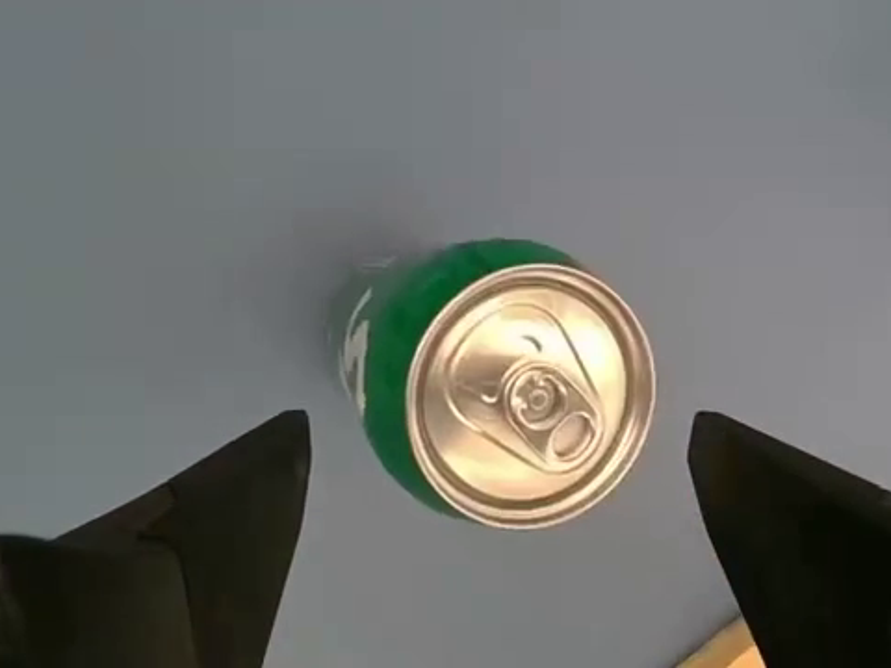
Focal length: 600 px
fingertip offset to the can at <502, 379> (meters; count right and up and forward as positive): -0.001, 0.012, 0.000
